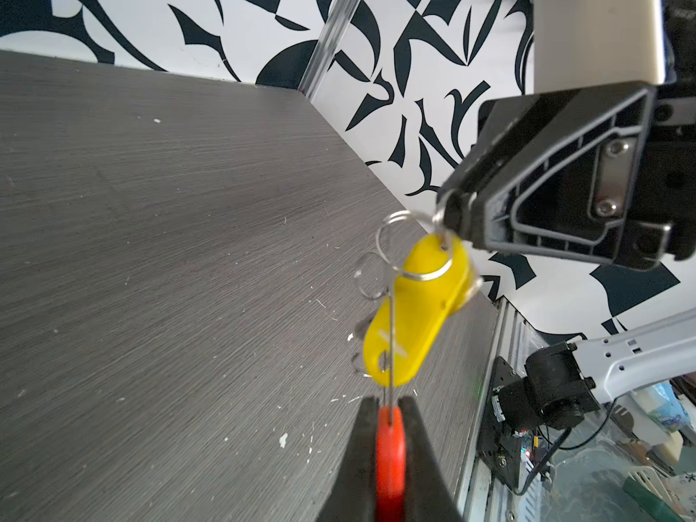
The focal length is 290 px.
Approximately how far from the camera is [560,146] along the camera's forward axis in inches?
3.43

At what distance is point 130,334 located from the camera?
28.1cm

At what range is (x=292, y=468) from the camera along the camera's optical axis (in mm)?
280

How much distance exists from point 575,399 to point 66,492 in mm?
485

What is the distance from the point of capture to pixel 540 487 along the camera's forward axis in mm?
403

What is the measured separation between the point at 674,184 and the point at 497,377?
1.531 feet

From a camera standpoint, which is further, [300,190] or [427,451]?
[300,190]

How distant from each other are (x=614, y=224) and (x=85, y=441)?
0.34 metres

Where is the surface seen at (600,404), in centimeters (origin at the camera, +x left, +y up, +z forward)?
(-32.1, -17.1, 33.6)

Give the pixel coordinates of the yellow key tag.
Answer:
(419, 316)

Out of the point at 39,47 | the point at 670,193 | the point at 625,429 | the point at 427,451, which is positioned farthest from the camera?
the point at 625,429

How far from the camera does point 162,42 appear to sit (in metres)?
0.51

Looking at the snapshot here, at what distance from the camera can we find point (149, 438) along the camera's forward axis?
249mm

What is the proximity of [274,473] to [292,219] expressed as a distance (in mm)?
305

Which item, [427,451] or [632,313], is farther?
[632,313]

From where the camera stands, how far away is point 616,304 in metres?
0.57

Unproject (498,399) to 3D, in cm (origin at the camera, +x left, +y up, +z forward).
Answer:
(-23.8, -20.3, 43.6)

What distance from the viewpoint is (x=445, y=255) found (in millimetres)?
109
